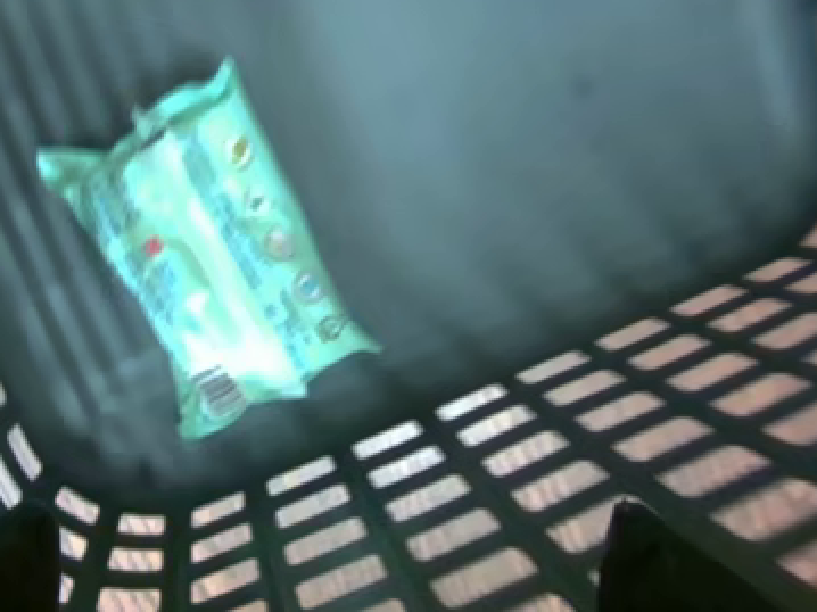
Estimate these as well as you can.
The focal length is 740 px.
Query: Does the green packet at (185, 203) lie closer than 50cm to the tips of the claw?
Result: yes
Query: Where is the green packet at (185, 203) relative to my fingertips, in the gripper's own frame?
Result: 5.2cm left; 2.4cm down; 19.4cm forward
